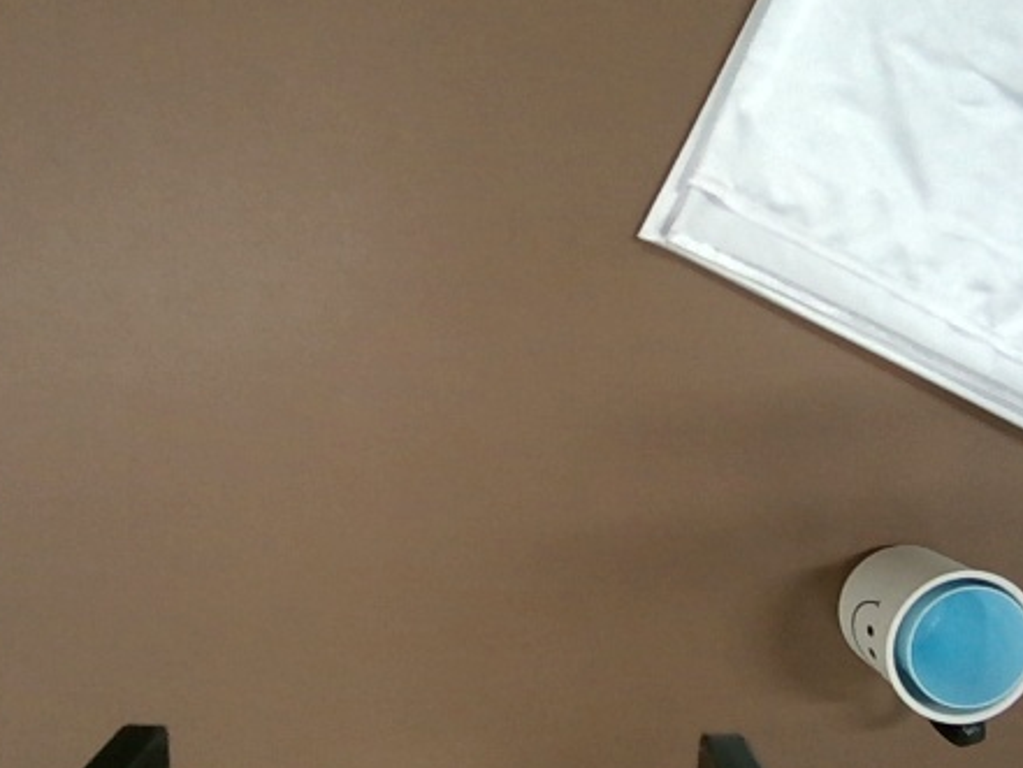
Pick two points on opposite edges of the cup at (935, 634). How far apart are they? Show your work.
True size ≈ 8.8 cm
Edges: (889, 681), (994, 576)
Size in the image = √((994 − 889)² + (681 − 576)²) = 148 px
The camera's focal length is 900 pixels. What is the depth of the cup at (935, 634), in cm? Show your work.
Distance = focal length × true size / size in the image = 900 × 8.8 / 148 = 53.5 cm
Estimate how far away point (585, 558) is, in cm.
61.0
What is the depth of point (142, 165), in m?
0.575
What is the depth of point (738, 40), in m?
0.573
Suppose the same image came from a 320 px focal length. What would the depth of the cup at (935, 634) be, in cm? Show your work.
Distance = focal length × true size / size in the image = 320 × 8.8 / 148 = 19.0 cm
